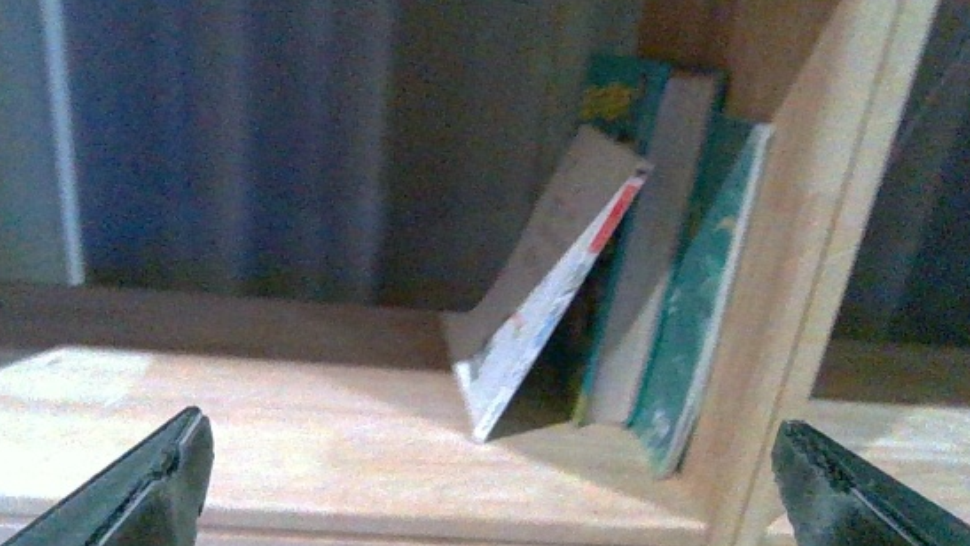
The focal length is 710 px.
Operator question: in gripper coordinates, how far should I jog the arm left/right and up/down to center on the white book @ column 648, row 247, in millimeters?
Right 133 millimeters, down 134 millimeters.
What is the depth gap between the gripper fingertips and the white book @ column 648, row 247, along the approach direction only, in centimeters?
33.0 centimeters.
